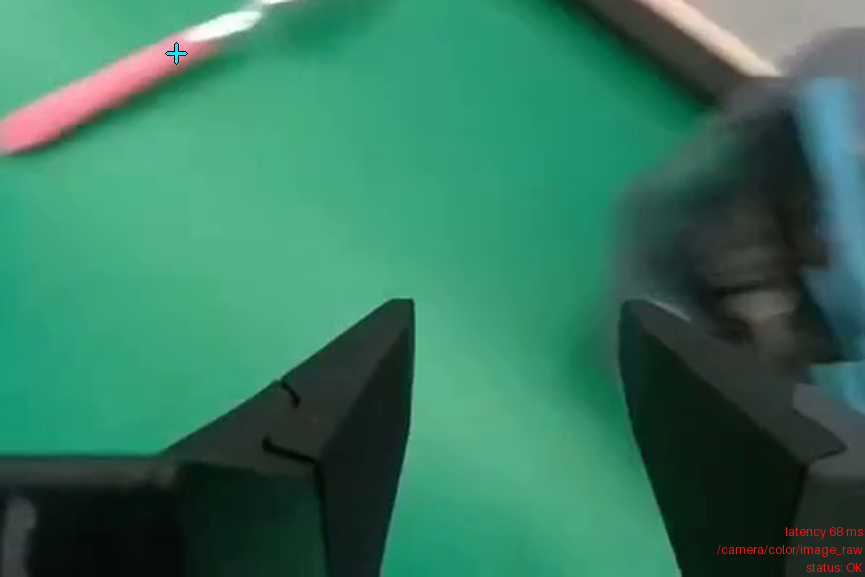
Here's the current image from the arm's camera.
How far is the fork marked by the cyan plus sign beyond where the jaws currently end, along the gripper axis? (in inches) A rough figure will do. Approximately 8 inches.
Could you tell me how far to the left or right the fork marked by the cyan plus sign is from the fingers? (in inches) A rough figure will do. Left 5 inches.
